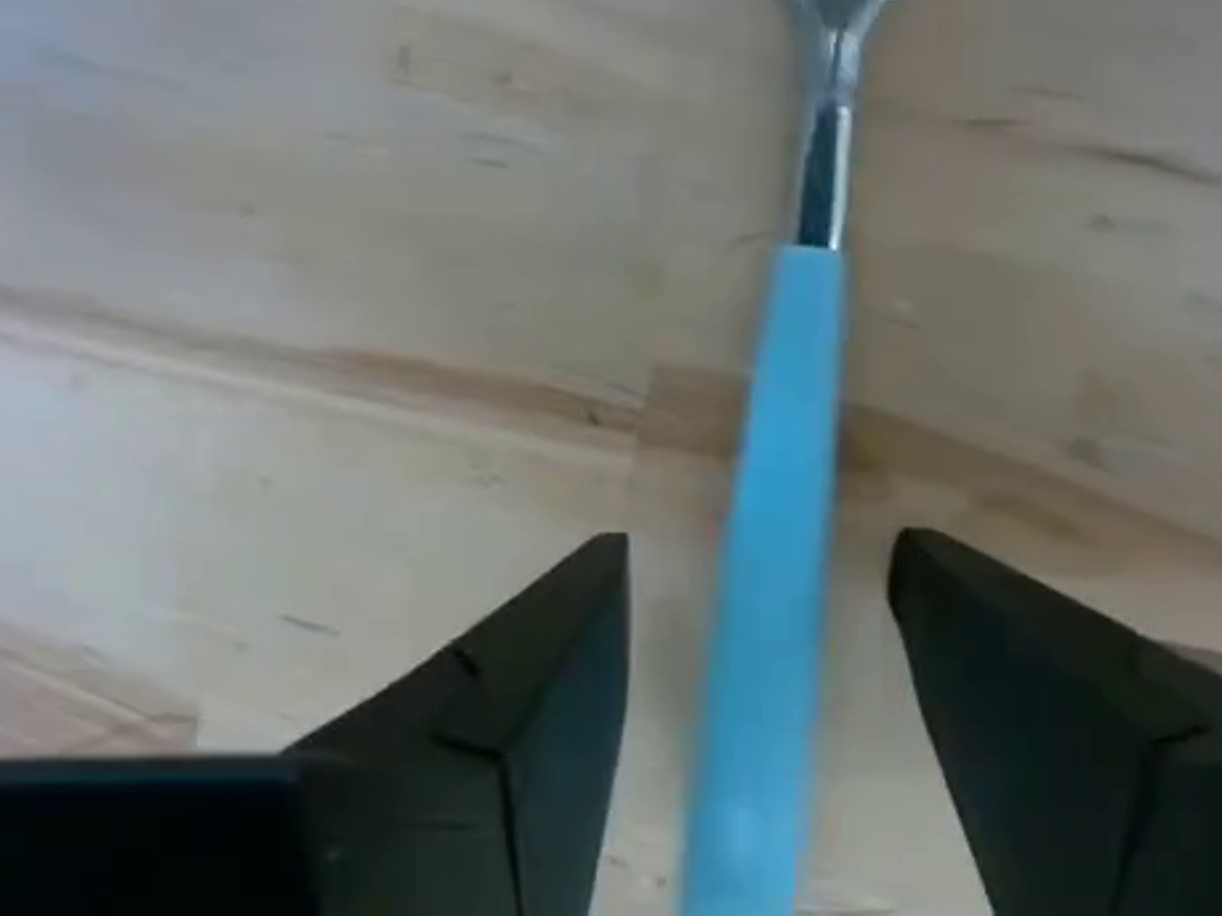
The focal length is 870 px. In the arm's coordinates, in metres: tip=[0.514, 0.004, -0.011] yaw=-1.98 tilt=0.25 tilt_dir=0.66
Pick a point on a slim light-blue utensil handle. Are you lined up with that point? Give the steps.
Slim light-blue utensil handle: at (746, 826)
Where the gripper would land: (787, 580)
Error right in the image: about -0.001 m
Error up in the image: about -0.019 m
Image right, in the arm's axes = (cos(yaw), sin(yaw)) = (cos(-1.98), sin(-1.98)) = (-0.398, -0.917)
Image up, in the arm's axes = (-sin(yaw), cos(yaw)) = (0.917, -0.398)
Move = error right * image right + error up * image up = -0.001 * (-0.398, -0.917) + (-0.019) * (0.917, -0.398) = (-0.017, 0.008) m
Goal = tip + move = (0.514, 0.004) + (-0.017, 0.008) = (0.497, 0.012) m
Length of the move = sqrt((-0.017)^2 + 0.008^2) = 0.019 m
Lined up (within 0.02 m)? 0.019 < 0.02, so yes
